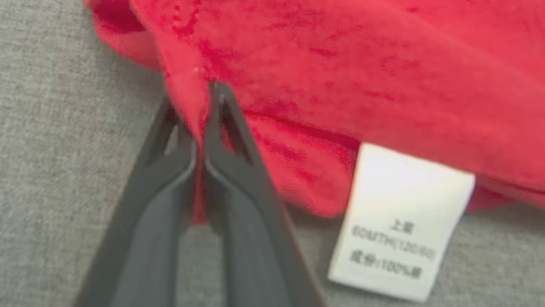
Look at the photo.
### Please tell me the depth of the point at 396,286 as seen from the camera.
11.9 cm.

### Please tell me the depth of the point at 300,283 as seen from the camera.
6.7 cm.

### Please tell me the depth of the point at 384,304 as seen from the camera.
12.1 cm.

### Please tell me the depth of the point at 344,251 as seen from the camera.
11.6 cm.

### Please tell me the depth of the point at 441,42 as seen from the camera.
12.7 cm.

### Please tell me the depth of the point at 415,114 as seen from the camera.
12.3 cm.

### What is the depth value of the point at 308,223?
12.4 cm.

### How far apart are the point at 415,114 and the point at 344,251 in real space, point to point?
3.8 cm.

